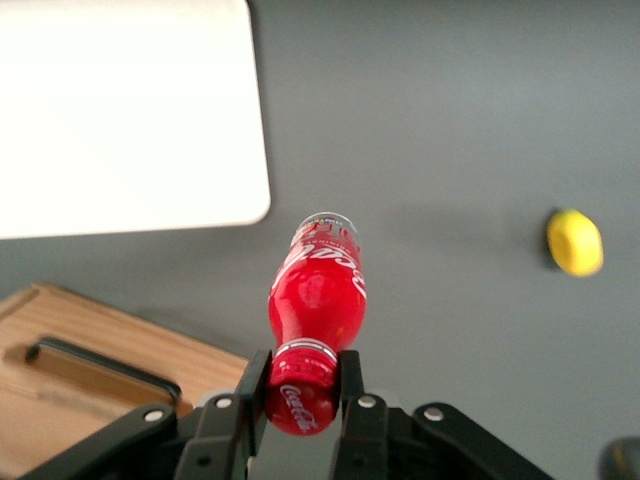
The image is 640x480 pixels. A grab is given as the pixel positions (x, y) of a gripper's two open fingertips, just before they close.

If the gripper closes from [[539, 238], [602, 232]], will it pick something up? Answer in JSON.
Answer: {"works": true}

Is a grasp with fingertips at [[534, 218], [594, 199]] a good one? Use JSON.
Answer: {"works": false, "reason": "slips"}

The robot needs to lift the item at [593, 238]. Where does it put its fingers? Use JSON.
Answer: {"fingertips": [[539, 246], [602, 234]]}

